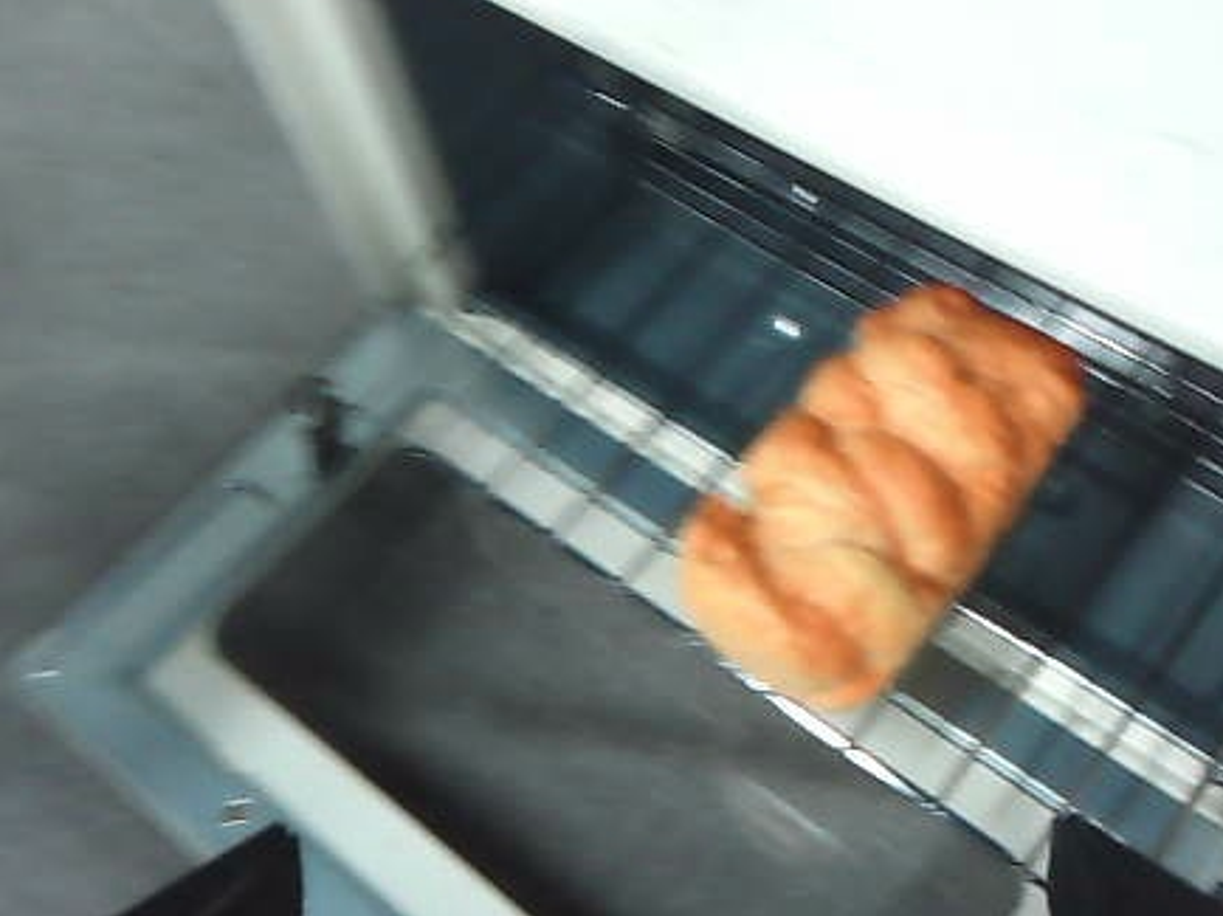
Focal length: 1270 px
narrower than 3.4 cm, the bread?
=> No.
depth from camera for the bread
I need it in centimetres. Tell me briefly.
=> The depth of the bread is 27.4 cm.
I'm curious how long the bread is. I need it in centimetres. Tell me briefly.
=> Tip to tip, the bread measures about 10.0 cm.
